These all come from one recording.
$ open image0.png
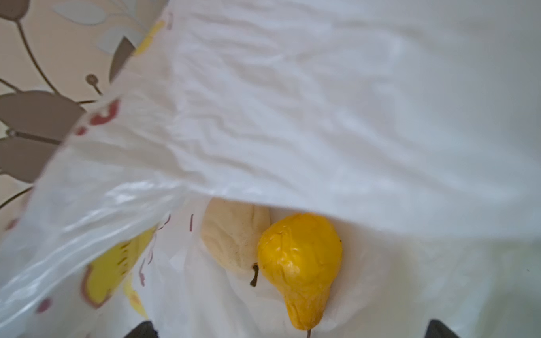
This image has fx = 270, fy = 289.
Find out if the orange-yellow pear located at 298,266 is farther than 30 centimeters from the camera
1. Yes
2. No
2
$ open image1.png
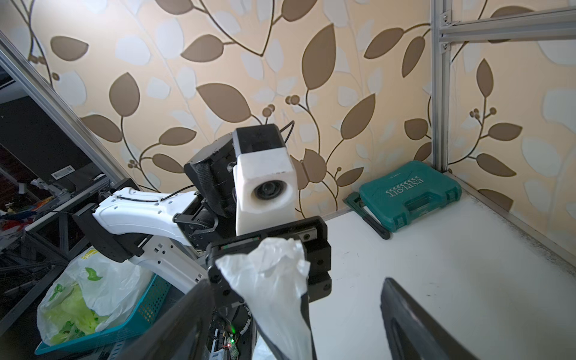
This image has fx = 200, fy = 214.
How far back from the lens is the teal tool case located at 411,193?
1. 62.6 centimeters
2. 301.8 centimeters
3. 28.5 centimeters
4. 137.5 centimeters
1
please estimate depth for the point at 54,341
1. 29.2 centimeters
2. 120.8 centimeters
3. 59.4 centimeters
3
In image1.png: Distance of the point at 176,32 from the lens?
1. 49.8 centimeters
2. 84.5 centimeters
1
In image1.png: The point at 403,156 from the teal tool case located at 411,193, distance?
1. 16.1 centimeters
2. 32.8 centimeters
1
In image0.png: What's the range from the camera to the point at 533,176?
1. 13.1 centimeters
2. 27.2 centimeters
1
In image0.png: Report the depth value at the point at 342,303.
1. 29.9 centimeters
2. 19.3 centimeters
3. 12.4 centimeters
2
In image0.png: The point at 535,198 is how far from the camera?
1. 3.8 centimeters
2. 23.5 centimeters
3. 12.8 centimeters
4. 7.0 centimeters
3
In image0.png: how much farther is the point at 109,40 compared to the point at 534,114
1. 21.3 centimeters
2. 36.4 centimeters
2
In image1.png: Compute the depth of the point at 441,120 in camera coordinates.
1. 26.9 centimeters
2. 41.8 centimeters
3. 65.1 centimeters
3
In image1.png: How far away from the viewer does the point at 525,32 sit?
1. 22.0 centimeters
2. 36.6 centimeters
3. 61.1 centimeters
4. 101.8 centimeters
2
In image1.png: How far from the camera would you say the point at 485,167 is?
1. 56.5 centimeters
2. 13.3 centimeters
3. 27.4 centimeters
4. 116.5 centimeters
1
